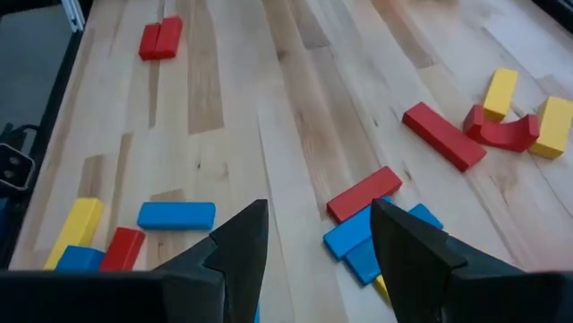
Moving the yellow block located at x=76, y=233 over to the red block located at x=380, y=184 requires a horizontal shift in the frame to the right.
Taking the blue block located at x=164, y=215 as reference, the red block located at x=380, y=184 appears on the right side in the photo.
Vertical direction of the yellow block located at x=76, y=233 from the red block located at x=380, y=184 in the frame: down
